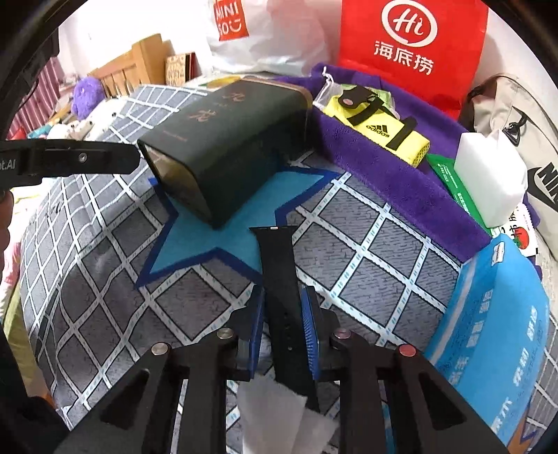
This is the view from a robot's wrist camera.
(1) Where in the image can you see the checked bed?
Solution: (366, 222)
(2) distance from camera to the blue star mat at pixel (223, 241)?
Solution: 5.6 inches
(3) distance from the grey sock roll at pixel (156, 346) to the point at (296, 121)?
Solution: The camera can't see the grey sock roll from here.
